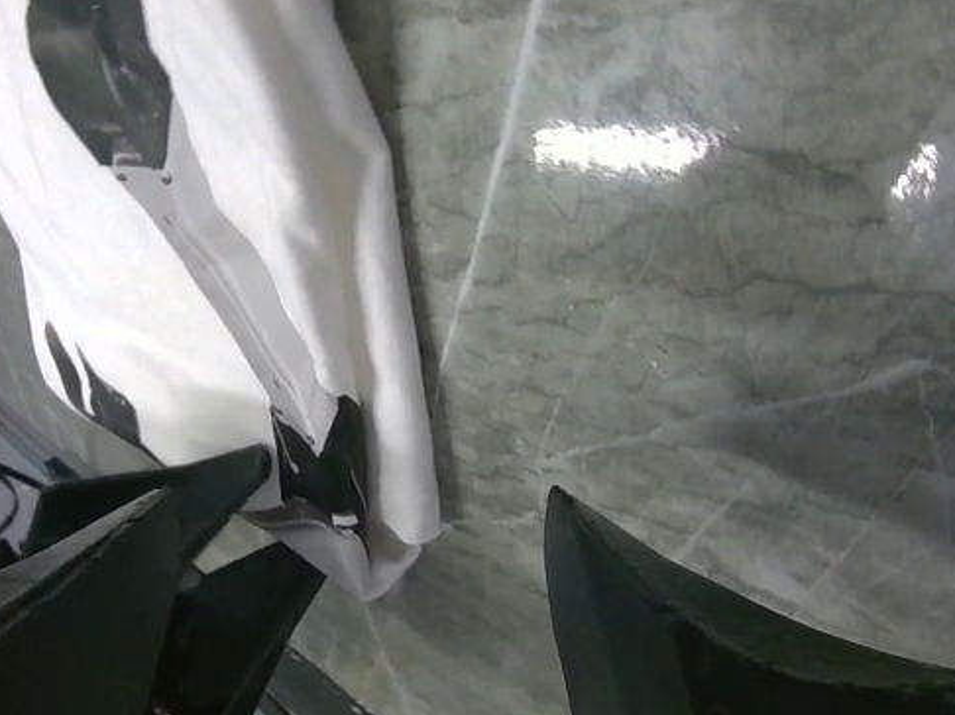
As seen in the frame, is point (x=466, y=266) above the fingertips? yes
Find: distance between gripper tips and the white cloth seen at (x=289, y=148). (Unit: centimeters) approx 8.1 cm
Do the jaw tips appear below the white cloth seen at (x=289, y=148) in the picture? yes
